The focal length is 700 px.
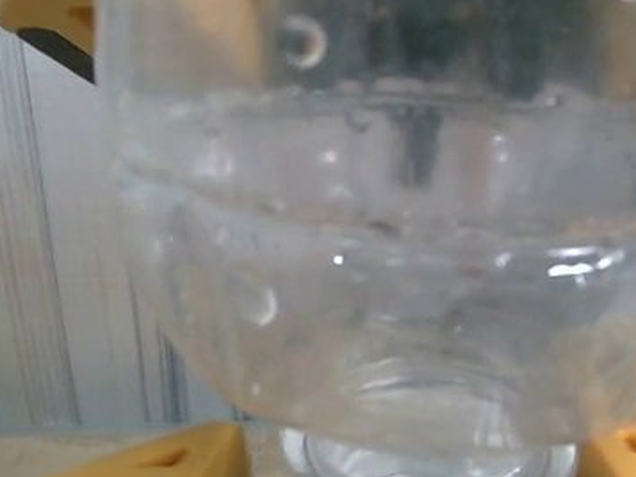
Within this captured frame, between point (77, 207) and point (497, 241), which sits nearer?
point (497, 241)

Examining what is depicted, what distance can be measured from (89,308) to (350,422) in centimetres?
70.1

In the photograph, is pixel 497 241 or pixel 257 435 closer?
pixel 497 241

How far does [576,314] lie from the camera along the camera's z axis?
0.063 meters

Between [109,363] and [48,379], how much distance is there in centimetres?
6.7

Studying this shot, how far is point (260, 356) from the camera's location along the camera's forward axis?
70mm

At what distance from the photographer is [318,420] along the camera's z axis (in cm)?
7.2

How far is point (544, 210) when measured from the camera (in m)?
0.060

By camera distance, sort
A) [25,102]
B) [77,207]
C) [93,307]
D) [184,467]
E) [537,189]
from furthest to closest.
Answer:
[93,307]
[77,207]
[25,102]
[184,467]
[537,189]

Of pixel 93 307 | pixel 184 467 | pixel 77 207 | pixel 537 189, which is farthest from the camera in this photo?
pixel 93 307

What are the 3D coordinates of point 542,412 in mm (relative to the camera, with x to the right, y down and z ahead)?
(22, 17, 68)

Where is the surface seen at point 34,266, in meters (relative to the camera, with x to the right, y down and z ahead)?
(-0.273, 0.025, 0.710)

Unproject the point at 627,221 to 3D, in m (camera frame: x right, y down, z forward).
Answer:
(0.028, -0.002, 0.061)

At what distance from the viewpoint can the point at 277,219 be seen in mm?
64

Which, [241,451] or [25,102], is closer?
[241,451]

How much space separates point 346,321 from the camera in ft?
0.216

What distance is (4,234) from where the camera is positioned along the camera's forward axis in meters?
0.694

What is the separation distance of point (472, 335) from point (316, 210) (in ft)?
0.061

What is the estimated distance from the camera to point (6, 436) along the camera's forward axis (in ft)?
2.342

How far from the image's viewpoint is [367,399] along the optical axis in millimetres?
69

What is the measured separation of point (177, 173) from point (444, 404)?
3.4 centimetres

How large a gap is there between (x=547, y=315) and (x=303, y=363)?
0.079 feet

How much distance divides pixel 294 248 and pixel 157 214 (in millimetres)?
15
